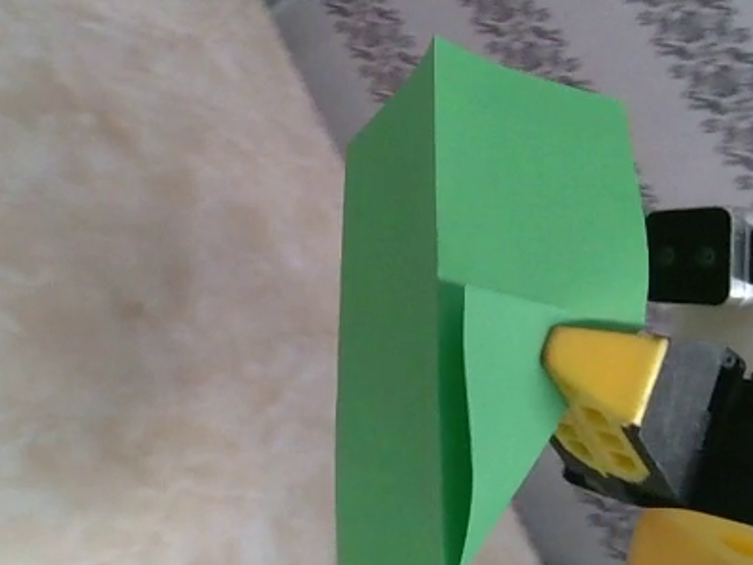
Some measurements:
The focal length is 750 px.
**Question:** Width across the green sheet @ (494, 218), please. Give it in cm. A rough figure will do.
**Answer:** 11

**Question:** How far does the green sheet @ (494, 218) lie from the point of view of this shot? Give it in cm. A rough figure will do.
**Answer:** 27

